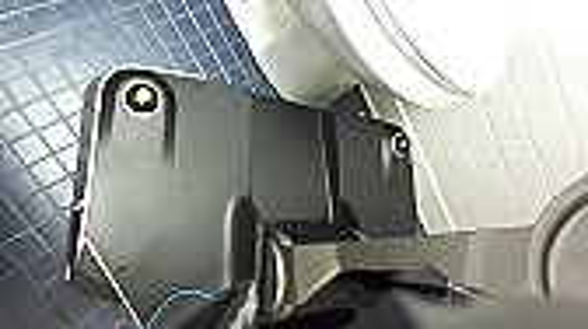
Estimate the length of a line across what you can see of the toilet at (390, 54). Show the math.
Real span ~ 57.7 cm
Edge pixels: (253, 54), (505, 54)
Span in the image = 505 - 253 = 252 px
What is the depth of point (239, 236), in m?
0.475
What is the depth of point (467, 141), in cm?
89.1
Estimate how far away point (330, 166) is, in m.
0.634
